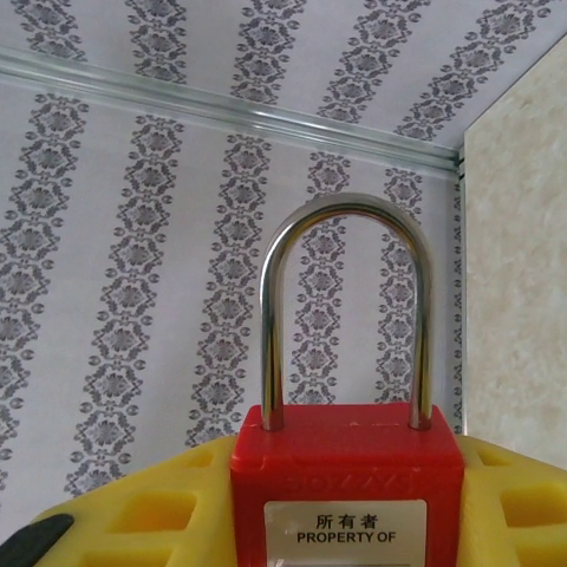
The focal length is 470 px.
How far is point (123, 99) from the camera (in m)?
0.681
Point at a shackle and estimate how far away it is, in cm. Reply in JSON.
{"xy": [341, 203], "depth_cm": 7.9}
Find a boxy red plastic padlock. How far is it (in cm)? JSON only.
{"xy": [341, 484], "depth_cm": 7.5}
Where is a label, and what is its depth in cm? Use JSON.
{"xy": [354, 532], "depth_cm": 7.7}
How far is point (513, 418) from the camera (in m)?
0.551
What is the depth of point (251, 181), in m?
0.722
